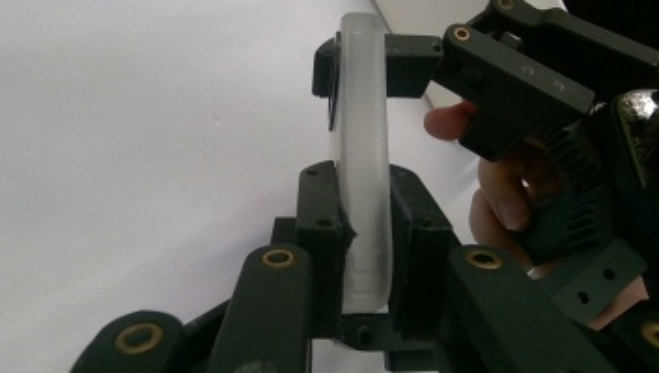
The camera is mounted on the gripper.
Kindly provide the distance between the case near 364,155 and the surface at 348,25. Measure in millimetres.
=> around 40 millimetres
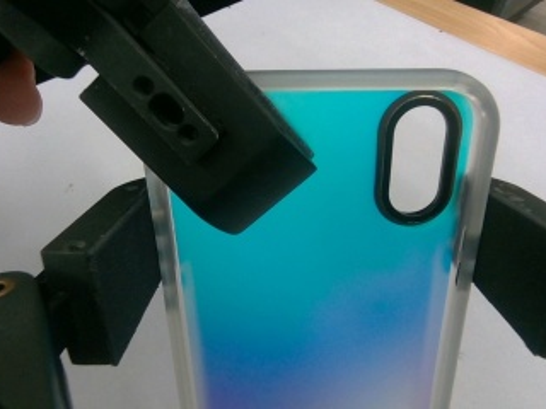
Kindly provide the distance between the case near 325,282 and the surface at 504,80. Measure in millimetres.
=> around 320 millimetres
